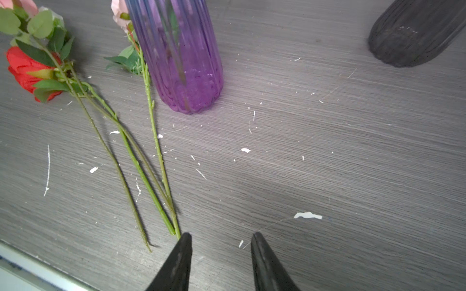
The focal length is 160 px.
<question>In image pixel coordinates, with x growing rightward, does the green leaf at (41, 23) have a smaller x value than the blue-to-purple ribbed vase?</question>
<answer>yes</answer>
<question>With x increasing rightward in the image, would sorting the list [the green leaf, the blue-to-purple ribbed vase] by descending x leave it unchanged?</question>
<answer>no</answer>
